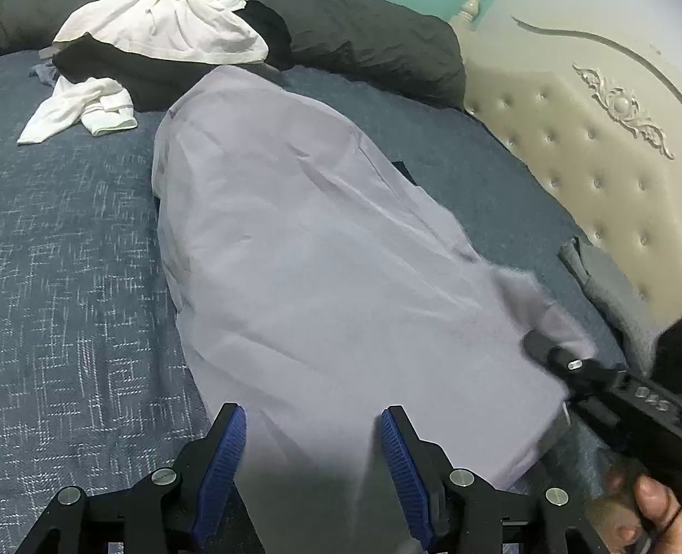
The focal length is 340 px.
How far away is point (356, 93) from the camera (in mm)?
585

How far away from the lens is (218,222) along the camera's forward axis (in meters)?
0.15

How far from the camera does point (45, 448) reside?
4.00 inches

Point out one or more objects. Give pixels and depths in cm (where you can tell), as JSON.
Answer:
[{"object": "grey garment", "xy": [607, 288]}, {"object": "cream tufted headboard", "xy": [613, 140]}, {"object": "dark grey duvet", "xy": [366, 19]}, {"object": "small white garment", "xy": [86, 109], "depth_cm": 27.1}, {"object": "blue bedspread", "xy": [9, 277]}, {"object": "pale lilac garment", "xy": [311, 255]}]

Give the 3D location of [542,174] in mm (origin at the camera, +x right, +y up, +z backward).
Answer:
(515, 274, -733)

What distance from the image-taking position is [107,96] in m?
0.29

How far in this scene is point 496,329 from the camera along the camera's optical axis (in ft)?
0.49

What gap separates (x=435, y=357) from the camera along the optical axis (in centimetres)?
13.3

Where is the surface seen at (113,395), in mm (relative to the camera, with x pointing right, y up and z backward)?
(-115, -58, -138)

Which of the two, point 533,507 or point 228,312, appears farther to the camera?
point 228,312

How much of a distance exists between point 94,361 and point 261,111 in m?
0.17

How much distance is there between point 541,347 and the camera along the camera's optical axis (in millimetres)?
147

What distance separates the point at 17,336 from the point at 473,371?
236mm

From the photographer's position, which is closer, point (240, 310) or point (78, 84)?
point (240, 310)

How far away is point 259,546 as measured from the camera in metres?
0.13

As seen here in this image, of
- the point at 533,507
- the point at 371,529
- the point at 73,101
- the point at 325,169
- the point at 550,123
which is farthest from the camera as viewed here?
the point at 550,123

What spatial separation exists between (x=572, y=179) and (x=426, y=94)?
41.2 centimetres

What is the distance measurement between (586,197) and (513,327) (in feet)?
2.49
